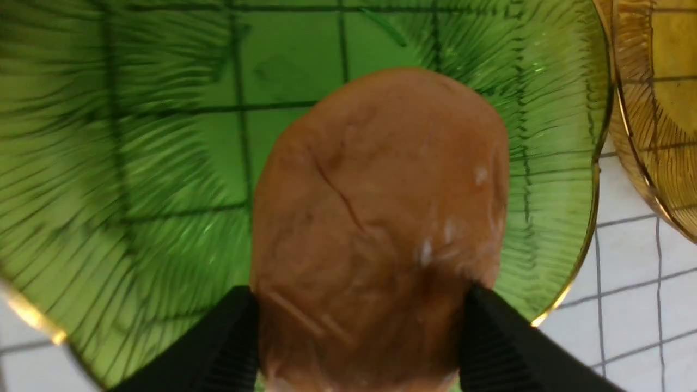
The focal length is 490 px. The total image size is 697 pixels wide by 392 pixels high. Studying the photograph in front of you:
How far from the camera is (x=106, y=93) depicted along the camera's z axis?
0.596 feet

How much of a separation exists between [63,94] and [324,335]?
13.4cm

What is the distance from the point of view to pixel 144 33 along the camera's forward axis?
0.616ft

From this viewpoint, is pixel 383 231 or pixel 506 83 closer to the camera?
pixel 383 231

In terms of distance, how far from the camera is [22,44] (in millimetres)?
161

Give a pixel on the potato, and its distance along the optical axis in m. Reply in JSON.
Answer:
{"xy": [381, 190], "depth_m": 0.100}

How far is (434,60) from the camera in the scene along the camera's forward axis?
23.6cm

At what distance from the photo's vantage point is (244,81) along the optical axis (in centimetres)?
20.4

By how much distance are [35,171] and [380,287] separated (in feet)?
0.407

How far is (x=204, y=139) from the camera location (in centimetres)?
19.8

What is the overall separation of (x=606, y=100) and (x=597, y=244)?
92 mm

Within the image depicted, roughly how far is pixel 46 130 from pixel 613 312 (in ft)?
0.981

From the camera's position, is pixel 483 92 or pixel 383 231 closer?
pixel 383 231

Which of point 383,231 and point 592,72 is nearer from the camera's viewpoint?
point 383,231

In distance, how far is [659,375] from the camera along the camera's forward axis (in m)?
0.309

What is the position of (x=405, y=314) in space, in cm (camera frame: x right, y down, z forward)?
(1.1, 2.3, 10.1)

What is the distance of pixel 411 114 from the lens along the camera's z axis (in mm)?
104

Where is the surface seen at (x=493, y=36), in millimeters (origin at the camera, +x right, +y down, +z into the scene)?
(70, -82, 242)

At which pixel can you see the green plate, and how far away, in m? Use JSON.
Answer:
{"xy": [135, 163], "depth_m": 0.187}
